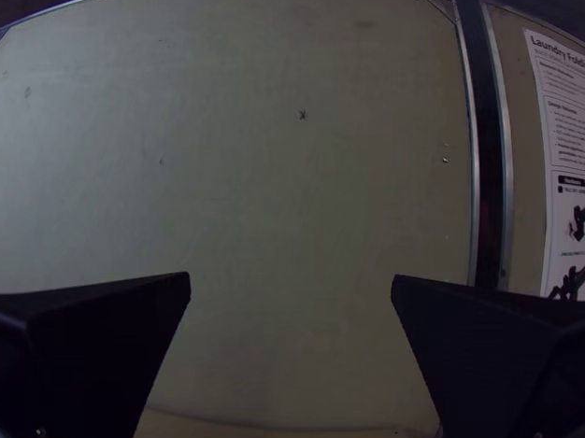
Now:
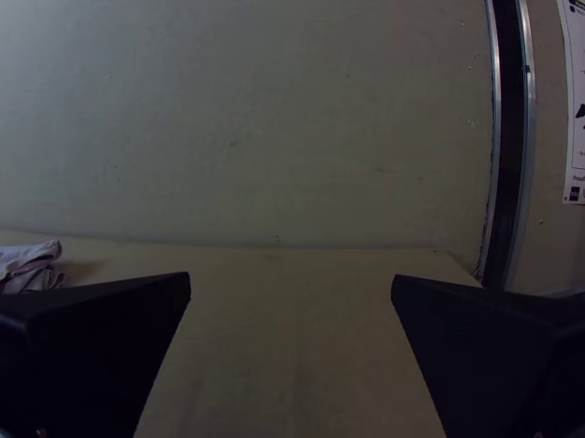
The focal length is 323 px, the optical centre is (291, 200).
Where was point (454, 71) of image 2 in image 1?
hidden
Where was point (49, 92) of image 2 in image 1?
[58, 257]
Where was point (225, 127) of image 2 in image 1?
[222, 335]
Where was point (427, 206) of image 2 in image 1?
[392, 398]
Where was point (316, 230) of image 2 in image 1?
[296, 415]
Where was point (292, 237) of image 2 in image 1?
[276, 419]
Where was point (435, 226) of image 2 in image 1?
[399, 410]
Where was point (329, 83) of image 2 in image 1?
[314, 306]
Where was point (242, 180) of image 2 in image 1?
[235, 377]
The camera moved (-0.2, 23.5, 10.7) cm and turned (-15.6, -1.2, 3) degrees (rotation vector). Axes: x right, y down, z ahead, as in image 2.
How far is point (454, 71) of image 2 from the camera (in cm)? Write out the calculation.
In image 1: hidden, so can't triangulate
Depth by eye ~ 50.6 cm
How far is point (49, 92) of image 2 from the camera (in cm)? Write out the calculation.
In image 1: (58, 257)
Lens distortion: too large to triangulate
Depth by eye ~ 54.0 cm
